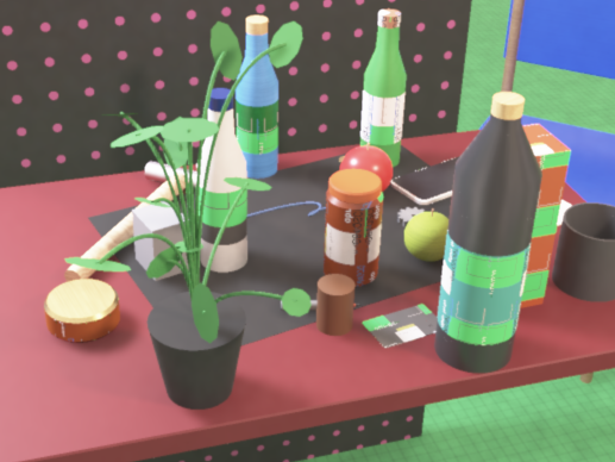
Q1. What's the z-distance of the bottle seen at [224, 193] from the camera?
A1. Depth: 1.2 m.

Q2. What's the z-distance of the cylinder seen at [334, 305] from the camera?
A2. Depth: 1.2 m.

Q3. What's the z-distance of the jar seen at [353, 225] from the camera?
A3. Depth: 1.2 m.

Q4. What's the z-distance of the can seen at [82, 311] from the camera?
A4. Depth: 1.1 m.

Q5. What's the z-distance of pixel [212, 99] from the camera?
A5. Depth: 1.2 m.

